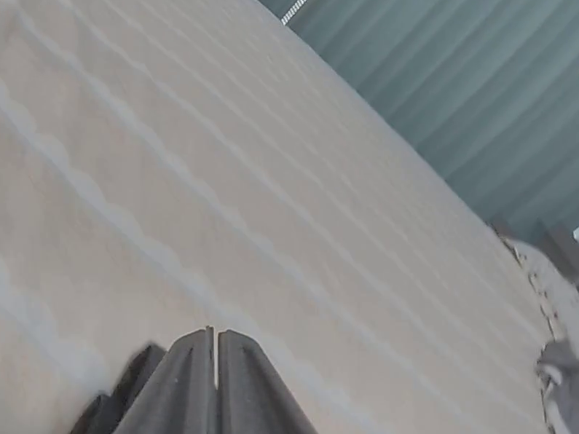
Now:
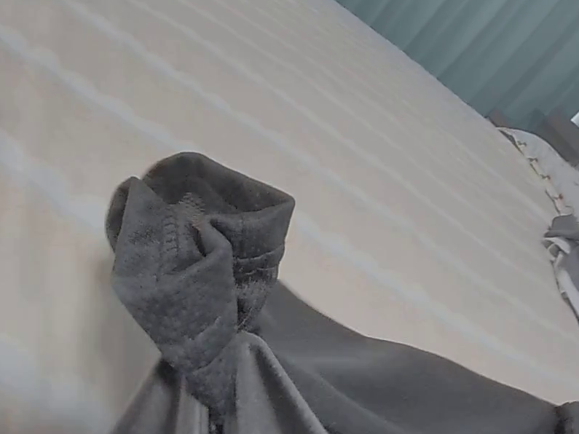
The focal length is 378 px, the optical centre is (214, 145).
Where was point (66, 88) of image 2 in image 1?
[70, 192]
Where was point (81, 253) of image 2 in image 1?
[60, 413]
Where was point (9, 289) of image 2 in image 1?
out of view
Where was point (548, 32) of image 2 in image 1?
[561, 146]
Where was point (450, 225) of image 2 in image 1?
[450, 363]
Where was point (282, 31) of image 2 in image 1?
[305, 129]
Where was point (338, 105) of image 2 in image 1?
[353, 222]
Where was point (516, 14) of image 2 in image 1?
[531, 125]
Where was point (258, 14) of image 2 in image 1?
[283, 107]
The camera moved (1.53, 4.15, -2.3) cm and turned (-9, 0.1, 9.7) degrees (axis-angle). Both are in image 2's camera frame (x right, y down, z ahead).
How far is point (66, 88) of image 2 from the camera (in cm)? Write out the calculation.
Same point in image 1: (70, 192)
Lens distortion: too large to triangulate
Estimated depth ≈ 22.1 cm
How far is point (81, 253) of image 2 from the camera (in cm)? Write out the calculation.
Same point in image 1: (60, 413)
Lens distortion: too large to triangulate
Estimated depth ≈ 15.5 cm
